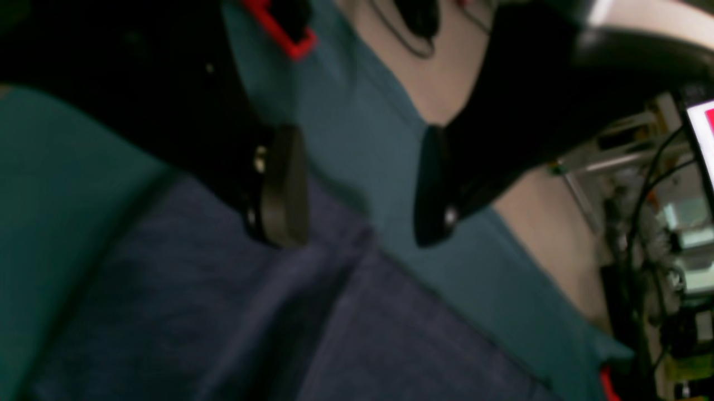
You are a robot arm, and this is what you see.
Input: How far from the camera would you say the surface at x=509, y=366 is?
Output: The depth is 27.2 centimetres.
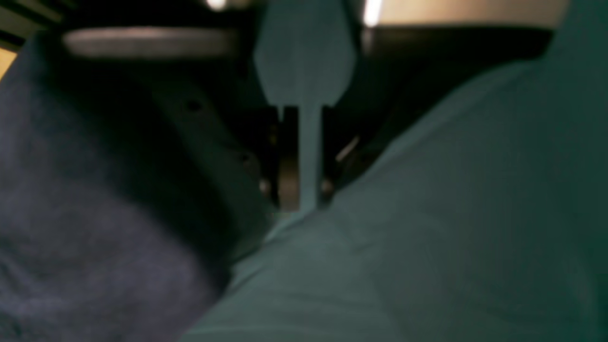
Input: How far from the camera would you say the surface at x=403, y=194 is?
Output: The depth is 16.7 centimetres.
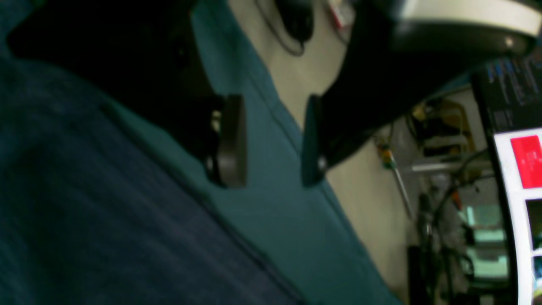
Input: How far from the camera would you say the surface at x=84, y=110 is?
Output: The depth is 12.6 centimetres.
